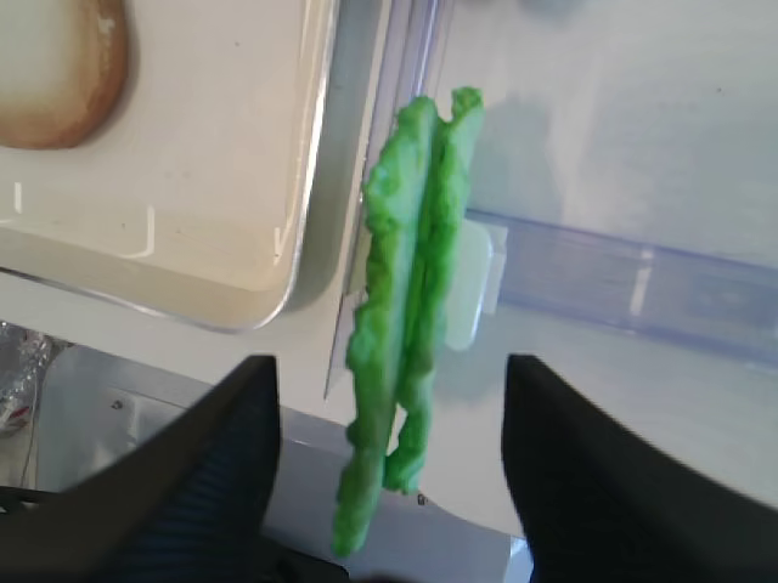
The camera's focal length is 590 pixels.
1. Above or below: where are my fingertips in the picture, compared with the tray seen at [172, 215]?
Below.
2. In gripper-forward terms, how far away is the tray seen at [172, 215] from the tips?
About 14.7 centimetres.
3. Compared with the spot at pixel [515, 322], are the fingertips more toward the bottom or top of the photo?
Bottom.
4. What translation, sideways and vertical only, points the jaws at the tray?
9.3 centimetres left, 0.4 centimetres up.
